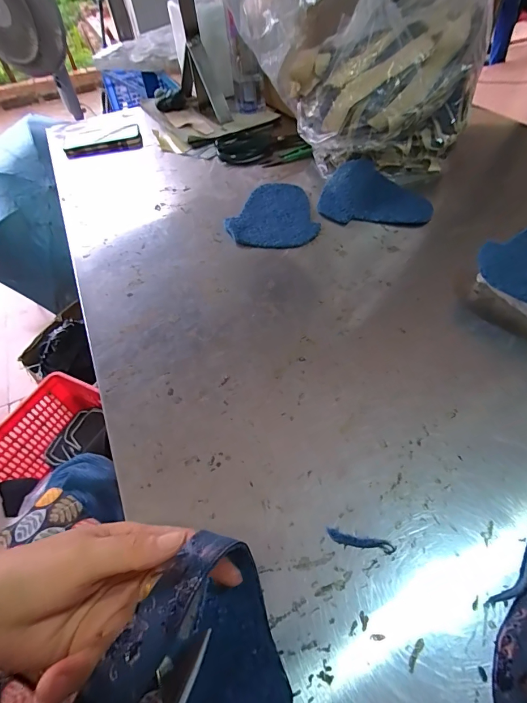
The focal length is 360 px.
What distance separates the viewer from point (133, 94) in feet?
5.615

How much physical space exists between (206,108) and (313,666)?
931mm

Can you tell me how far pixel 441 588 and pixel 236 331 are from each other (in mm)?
271

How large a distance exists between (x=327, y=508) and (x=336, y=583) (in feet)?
0.152

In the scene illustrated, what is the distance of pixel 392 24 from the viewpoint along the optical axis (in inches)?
19.28

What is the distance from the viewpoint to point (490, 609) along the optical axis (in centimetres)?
22.4

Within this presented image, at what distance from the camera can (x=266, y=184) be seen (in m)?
0.583

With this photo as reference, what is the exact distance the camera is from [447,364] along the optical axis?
13.45 inches

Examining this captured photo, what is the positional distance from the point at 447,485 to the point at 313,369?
14.5cm

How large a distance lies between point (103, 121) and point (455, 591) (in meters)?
1.044

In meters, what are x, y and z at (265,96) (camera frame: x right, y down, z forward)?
(0.004, -0.554, 0.786)

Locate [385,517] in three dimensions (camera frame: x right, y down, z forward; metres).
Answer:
(0.088, 0.120, 0.260)

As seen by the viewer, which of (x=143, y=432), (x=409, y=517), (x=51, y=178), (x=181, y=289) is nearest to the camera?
(x=409, y=517)

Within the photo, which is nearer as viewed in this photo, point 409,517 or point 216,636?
point 216,636

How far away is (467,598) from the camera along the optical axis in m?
0.229

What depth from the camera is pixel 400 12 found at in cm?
48.2

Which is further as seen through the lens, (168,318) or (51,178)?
(51,178)

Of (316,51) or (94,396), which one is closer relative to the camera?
(316,51)

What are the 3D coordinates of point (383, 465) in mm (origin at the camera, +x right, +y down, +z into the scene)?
(95, 90, 284)

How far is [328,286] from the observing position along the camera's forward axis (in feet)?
1.369

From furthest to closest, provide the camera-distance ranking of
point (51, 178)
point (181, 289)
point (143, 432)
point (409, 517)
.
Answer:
1. point (51, 178)
2. point (181, 289)
3. point (143, 432)
4. point (409, 517)

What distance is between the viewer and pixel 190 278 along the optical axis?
1.467 feet

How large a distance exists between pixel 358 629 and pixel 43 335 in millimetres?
1436
